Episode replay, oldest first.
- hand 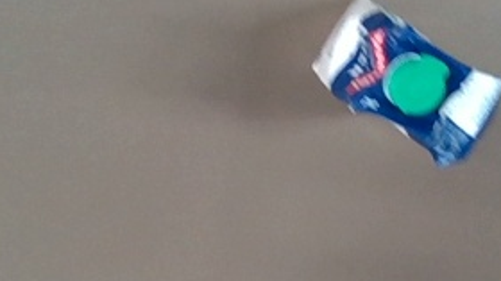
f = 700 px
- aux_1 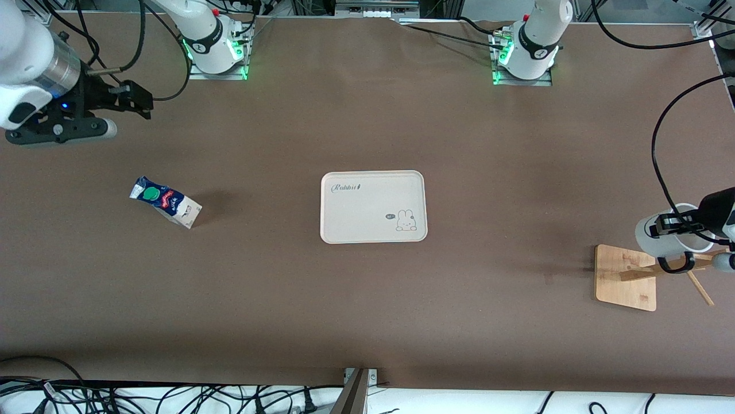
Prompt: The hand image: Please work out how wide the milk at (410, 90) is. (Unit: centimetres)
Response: Close to 5.0 centimeters.

